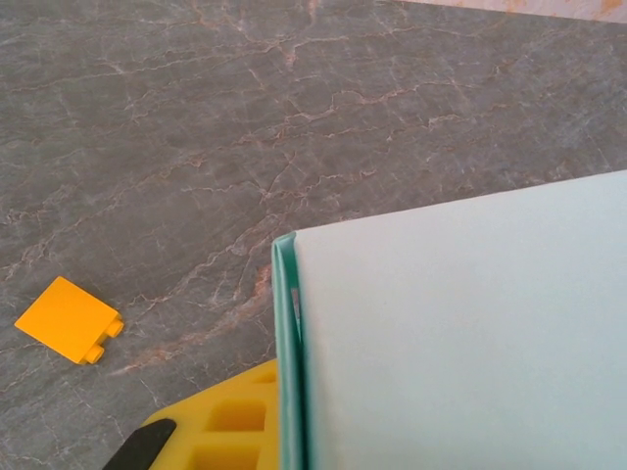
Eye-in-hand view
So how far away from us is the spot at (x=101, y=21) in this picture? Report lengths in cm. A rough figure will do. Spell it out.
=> Twenty-nine centimetres
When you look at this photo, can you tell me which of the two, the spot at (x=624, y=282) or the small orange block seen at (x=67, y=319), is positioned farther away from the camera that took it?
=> The small orange block seen at (x=67, y=319)
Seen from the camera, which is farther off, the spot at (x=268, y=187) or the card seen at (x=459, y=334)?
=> The spot at (x=268, y=187)
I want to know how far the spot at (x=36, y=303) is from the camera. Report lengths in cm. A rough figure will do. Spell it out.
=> Twenty centimetres
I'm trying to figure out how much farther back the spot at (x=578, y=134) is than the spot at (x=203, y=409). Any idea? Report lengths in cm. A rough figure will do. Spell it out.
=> Thirty-four centimetres
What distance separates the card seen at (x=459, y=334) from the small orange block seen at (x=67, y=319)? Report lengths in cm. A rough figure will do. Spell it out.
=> Twenty-two centimetres
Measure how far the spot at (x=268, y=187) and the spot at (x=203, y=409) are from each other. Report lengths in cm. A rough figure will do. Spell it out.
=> Twenty-two centimetres
